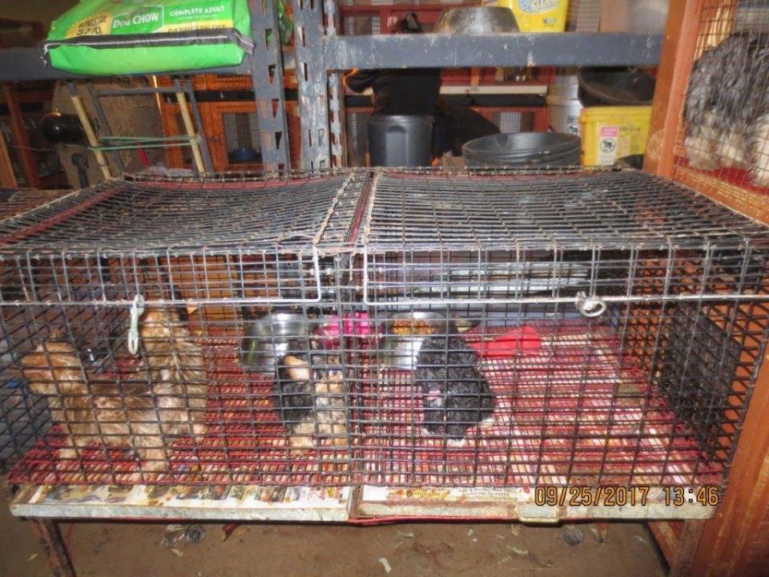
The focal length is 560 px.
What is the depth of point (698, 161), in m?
1.232
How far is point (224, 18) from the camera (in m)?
1.317
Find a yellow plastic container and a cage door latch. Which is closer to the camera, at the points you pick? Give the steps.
Yellow plastic container: pixel (613, 133), depth: about 204.9 cm
Cage door latch: pixel (134, 323), depth: about 96.2 cm
Comparison: 96.2 < 204.9
Answer: cage door latch
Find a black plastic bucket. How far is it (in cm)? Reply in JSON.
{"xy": [523, 150], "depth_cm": 173.3}
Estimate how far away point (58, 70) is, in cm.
143.2
